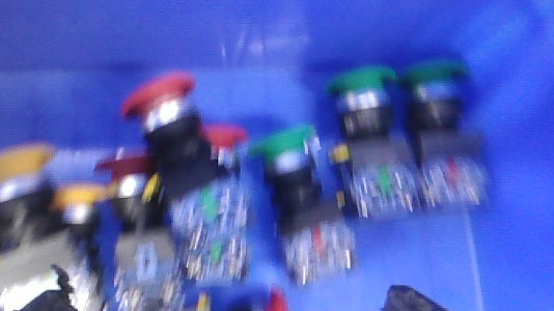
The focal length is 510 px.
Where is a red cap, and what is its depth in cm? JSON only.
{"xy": [176, 83], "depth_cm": 22.9}
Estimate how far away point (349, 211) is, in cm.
27.1
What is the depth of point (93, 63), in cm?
27.1
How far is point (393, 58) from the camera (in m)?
0.287
